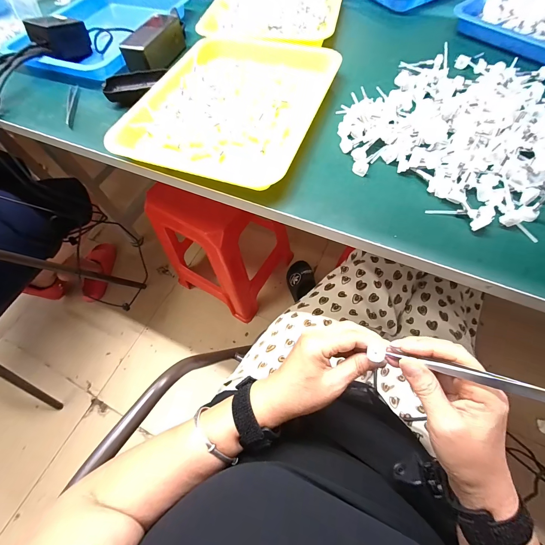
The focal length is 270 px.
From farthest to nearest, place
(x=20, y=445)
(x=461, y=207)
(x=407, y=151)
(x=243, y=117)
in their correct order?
1. (x=20, y=445)
2. (x=243, y=117)
3. (x=407, y=151)
4. (x=461, y=207)

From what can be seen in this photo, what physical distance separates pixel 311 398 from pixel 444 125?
1.266 ft

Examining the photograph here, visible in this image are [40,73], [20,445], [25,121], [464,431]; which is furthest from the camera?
[20,445]

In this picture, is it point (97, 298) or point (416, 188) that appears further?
point (97, 298)

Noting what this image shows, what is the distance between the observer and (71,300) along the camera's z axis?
1133 millimetres

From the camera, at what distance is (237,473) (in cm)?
25.3

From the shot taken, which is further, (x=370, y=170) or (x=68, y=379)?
(x=68, y=379)

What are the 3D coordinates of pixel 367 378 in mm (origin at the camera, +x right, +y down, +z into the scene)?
(164, 183, 471)

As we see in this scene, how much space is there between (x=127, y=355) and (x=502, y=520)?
1.085 m

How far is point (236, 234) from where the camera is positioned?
70.7cm

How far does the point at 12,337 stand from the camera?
112.6cm

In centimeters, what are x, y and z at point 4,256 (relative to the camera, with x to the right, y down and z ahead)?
(-65.7, -3.9, 66.6)

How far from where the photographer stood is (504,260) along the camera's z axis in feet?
0.969

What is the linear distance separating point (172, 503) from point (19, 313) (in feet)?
4.111

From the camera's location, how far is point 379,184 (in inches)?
13.74

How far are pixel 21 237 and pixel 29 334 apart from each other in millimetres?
616

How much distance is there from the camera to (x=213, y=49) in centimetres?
48.3

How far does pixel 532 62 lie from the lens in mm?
434

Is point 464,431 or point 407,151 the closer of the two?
point 464,431

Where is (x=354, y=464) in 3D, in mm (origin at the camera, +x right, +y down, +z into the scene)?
(90, 210, 299)

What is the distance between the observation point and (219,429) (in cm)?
27.2

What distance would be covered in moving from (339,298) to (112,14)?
87.6cm

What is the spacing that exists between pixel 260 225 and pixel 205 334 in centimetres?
45.2
